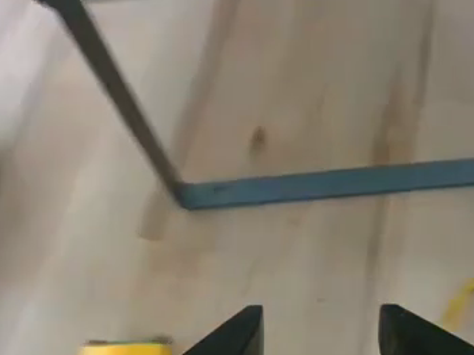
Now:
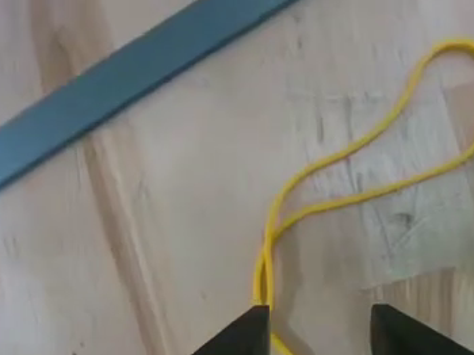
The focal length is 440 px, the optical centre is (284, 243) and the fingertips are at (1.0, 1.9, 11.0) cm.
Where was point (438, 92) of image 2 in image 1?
out of view
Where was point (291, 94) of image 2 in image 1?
out of view
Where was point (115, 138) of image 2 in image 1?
[397, 203]
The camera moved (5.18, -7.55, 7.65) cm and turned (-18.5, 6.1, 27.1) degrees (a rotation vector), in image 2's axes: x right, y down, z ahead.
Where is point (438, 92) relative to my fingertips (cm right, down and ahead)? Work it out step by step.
Match in image 1: out of view, so can't triangulate
Depth ≈ 12.3 cm
Right of the camera = (x − centre x) × depth ÷ focal length = (438 − 284) × 12.3 ÷ 440 = 4.3 cm
Down from the camera = (y − centre y) × depth ÷ focal length = (92 − 243) × 12.3 ÷ 440 = -4.2 cm
From the fingertips = (right, down, depth) − fingertips = (4.3, -4.2, 12.3) − (1.0, 1.9, 11.0) = (3.3, -6.1, 1.3) cm
Between the fingers? no
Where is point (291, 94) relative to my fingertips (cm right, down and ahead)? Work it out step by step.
Match in image 1: out of view, so can't triangulate
Depth ≈ 12.5 cm
Right of the camera = (x − centre x) × depth ÷ focal length = (291 − 284) × 12.5 ÷ 440 = 0.2 cm
Down from the camera = (y − centre y) × depth ÷ focal length = (94 − 243) × 12.5 ÷ 440 = -4.2 cm
From the fingertips = (right, down, depth) − fingertips = (0.2, -4.2, 12.5) − (1.0, 1.9, 11.0) = (-0.8, -6.1, 1.5) cm
Between the fingers? no
